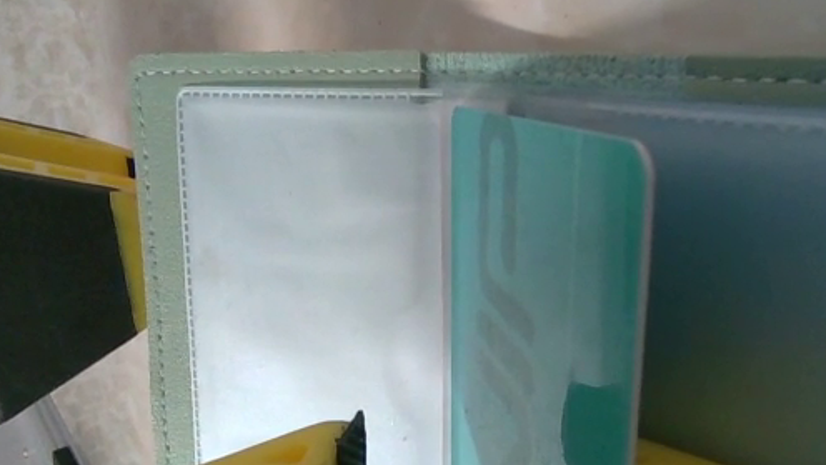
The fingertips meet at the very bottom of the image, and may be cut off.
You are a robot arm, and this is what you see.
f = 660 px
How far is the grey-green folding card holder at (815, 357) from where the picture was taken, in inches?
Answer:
2.7 inches
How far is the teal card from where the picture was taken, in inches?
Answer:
2.8 inches
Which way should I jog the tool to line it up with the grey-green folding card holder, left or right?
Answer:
Right
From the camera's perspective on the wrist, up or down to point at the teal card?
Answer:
Up
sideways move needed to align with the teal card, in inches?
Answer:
Right by 0.4 inches
